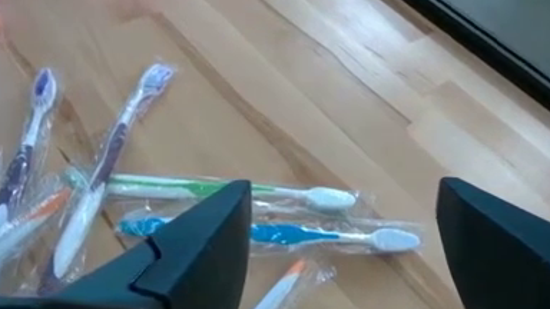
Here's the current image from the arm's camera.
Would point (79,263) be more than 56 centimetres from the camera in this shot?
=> no
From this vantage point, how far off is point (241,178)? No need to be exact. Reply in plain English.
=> Looking through the camera, point (241,178) is about 32 centimetres away.
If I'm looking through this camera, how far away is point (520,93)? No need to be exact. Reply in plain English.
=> The scene depth at point (520,93) is 41 centimetres.
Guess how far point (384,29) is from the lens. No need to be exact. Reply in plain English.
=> The distance between the lens and point (384,29) is 44 centimetres.
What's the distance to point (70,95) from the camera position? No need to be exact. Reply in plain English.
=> Along the camera's viewing axis, point (70,95) is 35 centimetres out.
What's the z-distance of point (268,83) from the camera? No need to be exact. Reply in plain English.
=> From where the picture was taken, point (268,83) is about 38 centimetres away.
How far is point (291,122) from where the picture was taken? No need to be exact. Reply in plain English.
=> By my estimate, point (291,122) is 36 centimetres from the camera.
